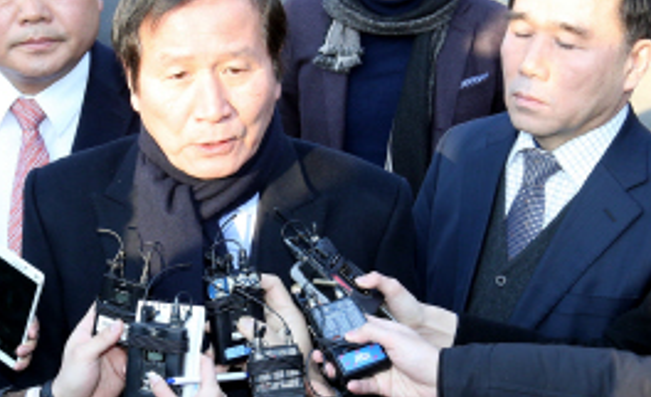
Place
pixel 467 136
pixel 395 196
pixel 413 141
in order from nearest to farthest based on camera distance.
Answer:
pixel 395 196 < pixel 467 136 < pixel 413 141

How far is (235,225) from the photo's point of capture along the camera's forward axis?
95.1 inches

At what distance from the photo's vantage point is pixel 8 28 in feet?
9.27

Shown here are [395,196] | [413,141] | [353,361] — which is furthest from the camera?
[413,141]

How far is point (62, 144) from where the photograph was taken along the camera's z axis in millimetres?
2933

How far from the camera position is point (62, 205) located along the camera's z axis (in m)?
2.40

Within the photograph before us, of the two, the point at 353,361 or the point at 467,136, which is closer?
the point at 353,361

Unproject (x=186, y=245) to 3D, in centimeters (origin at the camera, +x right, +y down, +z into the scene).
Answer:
(-27, 9, 231)

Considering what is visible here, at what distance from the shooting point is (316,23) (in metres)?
3.74

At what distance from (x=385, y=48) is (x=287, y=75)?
310 mm

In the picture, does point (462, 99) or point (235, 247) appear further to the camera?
point (462, 99)

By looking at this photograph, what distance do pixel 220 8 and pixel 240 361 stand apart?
67cm

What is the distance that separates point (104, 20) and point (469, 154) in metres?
5.91

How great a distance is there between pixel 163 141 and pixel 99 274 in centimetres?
30

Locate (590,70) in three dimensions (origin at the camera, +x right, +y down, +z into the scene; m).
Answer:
(0.57, -0.28, 2.72)

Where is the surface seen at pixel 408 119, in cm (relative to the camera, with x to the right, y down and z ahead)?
(24, -23, 361)

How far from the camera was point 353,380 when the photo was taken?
2.15m

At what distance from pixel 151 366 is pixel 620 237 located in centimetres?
112

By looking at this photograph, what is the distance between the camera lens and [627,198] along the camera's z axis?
2.67m

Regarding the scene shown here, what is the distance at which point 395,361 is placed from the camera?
2.25 metres

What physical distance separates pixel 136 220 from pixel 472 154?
0.94 metres

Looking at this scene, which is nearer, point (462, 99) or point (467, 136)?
point (467, 136)

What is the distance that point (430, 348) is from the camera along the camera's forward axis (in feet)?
7.46
